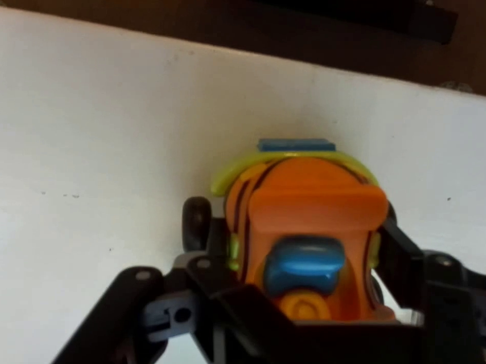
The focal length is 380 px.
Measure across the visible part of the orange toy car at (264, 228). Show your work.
True span ≈ 7.8 cm
Opposite edges: (182, 228), (376, 230)
Span in the image = √((376 − 182)² + (230 − 228)²) = 194 px
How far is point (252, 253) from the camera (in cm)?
14.0
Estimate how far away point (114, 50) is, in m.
0.167
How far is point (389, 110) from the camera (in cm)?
18.7
